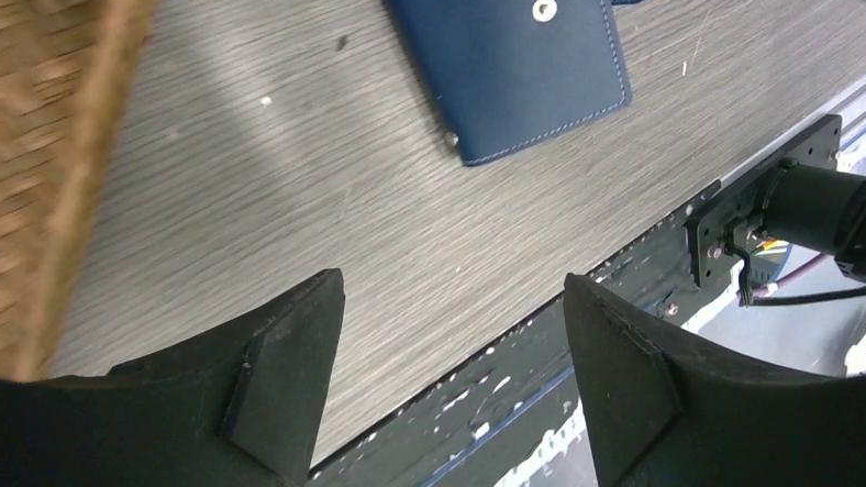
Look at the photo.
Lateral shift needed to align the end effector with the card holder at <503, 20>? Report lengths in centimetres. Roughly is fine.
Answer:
That's 2 cm right.
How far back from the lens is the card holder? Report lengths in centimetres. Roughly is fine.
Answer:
The depth is 20 cm.
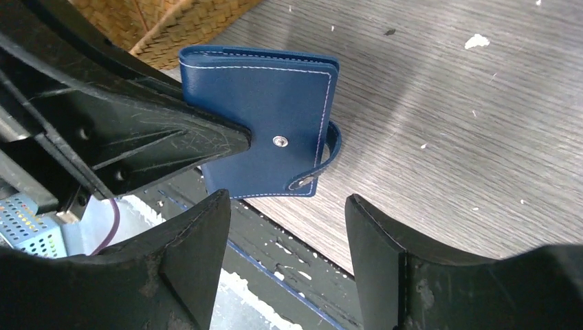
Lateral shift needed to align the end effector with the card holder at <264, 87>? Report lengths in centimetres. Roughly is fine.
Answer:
That's 1 cm left.
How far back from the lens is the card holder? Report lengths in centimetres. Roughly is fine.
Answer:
The depth is 15 cm.
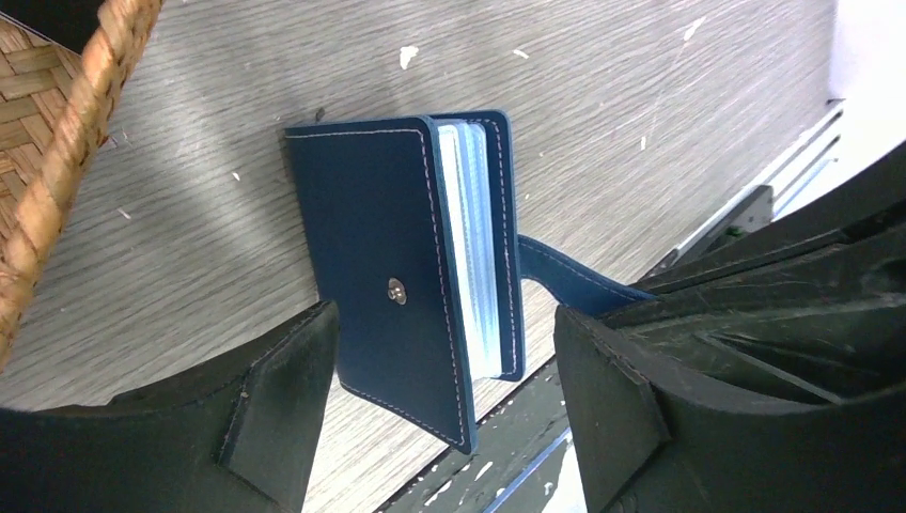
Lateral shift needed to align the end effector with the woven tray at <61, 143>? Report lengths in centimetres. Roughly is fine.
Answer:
That's 7 cm left.
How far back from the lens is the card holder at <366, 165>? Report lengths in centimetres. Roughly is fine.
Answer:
The depth is 14 cm.
